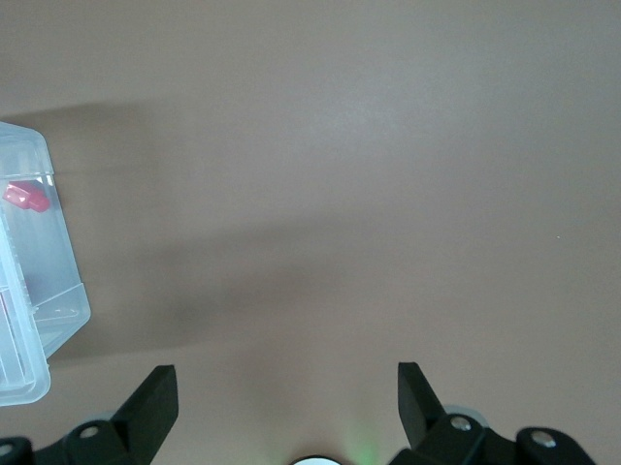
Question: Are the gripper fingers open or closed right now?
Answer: The gripper fingers are open, with a wide gap between them.

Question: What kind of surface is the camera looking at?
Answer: It's a plain, smooth grey-beige surface.

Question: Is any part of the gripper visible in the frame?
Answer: Yes, its black fingers show along the bottom edge.

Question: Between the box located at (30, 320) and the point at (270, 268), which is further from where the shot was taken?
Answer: Seen from the camera, of the point at (270, 268) and the box located at (30, 320) the further one is the point at (270, 268).

